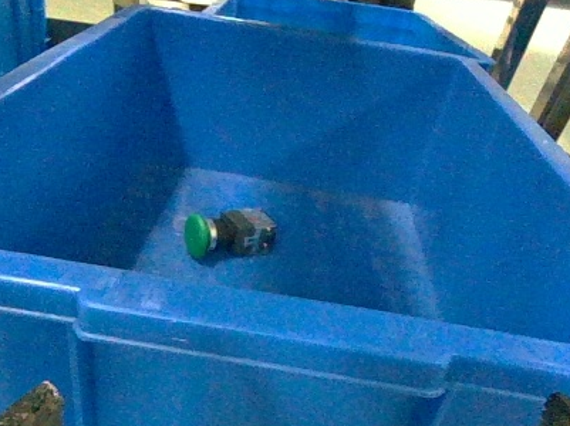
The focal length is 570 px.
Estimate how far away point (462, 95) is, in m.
0.532
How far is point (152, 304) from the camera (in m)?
0.176
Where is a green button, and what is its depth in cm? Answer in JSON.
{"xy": [225, 232], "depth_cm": 51.0}
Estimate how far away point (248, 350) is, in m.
0.174
